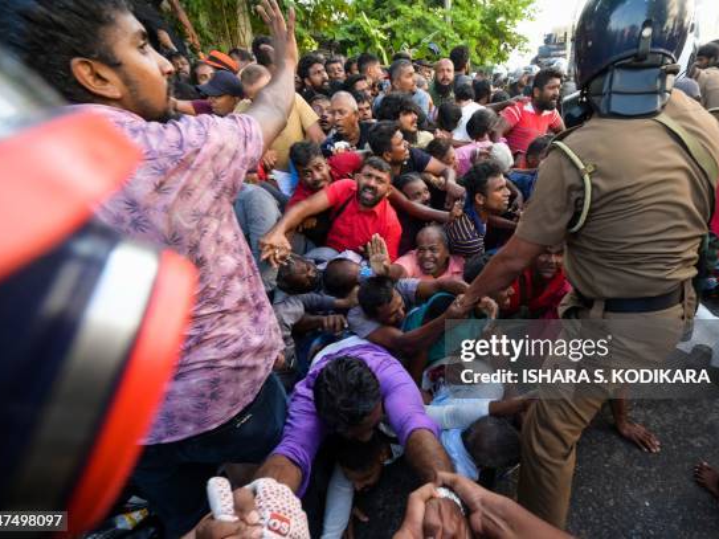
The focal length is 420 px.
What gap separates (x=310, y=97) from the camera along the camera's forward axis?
19.1 ft

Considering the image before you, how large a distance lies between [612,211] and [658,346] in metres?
0.66

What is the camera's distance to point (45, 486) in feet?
1.07

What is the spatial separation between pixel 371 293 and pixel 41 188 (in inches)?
82.8

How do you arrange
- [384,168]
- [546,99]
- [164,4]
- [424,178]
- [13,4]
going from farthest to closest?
[164,4] → [546,99] → [424,178] → [384,168] → [13,4]

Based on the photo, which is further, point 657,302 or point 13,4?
point 657,302

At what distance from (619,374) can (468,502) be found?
100 cm

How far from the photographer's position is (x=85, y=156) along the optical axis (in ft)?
1.19

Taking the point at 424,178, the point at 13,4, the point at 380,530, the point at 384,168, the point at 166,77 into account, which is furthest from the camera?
the point at 424,178

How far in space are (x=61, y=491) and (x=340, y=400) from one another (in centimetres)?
148

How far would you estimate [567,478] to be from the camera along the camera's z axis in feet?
5.72

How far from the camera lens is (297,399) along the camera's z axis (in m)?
2.02

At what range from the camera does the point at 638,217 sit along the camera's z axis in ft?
4.99

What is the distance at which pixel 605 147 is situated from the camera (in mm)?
1485

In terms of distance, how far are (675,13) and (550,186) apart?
761 millimetres

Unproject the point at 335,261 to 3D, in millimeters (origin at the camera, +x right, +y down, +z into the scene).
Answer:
(-157, -53, 2817)

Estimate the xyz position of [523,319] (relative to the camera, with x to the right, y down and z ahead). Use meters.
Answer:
(1.06, 0.32, 2.68)

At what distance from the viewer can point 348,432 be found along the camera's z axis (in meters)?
1.85

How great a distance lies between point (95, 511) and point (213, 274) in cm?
86

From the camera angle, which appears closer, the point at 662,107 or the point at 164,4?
the point at 662,107

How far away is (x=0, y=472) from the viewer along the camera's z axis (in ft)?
0.99

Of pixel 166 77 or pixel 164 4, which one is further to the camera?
pixel 164 4

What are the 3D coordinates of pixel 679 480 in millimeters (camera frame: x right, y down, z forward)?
(1680, 1103, 2163)
